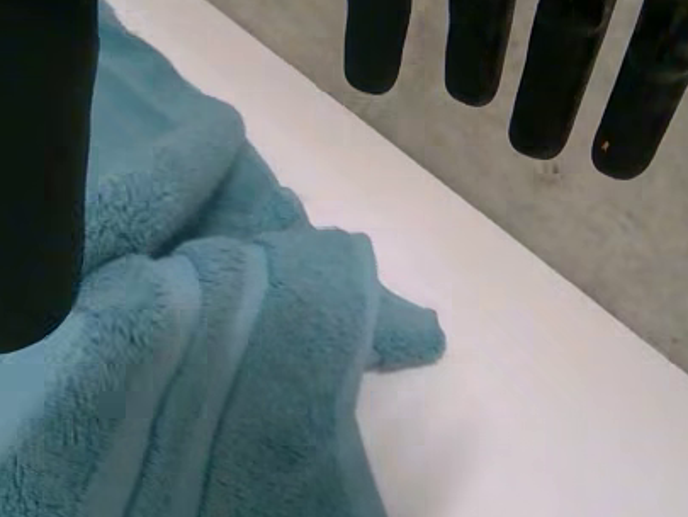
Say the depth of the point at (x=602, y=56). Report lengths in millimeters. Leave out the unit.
595
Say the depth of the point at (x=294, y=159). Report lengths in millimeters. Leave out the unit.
575
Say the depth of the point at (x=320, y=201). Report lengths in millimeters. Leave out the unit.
539
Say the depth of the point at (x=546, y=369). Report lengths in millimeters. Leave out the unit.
510
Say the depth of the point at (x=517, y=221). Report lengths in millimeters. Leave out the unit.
664
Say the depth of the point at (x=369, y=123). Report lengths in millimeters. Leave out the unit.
723
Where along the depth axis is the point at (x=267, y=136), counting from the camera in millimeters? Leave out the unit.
584
